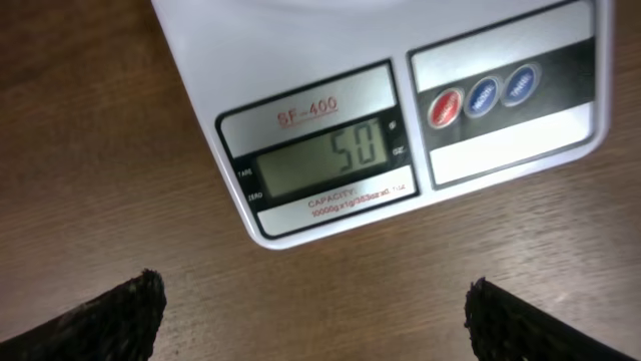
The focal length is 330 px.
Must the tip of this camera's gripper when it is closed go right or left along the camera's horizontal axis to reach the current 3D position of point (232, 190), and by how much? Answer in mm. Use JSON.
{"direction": "left", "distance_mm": 34}

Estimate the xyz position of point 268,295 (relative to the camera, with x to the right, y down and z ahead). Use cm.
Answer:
(-2.6, 5.7, 16.0)

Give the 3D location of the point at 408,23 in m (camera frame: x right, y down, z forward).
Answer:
(0.030, -0.054, 0.112)

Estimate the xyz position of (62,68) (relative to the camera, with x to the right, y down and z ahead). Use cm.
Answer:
(-10.8, -4.7, 13.4)

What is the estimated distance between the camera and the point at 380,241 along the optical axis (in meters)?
0.155

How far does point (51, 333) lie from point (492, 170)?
14.5 cm

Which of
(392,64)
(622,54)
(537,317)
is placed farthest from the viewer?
(622,54)

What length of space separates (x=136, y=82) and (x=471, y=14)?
133 mm

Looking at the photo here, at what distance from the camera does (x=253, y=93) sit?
117 mm

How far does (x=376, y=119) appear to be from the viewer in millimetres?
123

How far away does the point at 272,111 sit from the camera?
119mm

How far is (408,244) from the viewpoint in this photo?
15.6 cm

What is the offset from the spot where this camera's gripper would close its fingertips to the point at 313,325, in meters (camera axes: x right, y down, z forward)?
(-0.003, 0.040, 0.070)

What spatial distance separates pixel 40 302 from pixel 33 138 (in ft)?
0.267

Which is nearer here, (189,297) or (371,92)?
(371,92)

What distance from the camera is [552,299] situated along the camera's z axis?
0.164 metres

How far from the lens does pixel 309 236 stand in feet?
0.451

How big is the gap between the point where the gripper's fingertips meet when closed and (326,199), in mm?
46

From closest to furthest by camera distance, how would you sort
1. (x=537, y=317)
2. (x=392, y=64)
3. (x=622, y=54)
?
(x=537, y=317)
(x=392, y=64)
(x=622, y=54)

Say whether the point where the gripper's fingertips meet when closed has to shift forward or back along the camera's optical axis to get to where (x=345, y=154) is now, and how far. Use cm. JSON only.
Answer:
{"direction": "forward", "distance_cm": 3.2}

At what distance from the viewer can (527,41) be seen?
116 millimetres

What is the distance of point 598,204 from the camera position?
152mm

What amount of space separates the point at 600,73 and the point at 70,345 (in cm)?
18.1

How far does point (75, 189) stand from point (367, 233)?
0.135 metres

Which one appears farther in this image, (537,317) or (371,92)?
(371,92)

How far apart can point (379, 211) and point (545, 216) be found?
8.5 cm
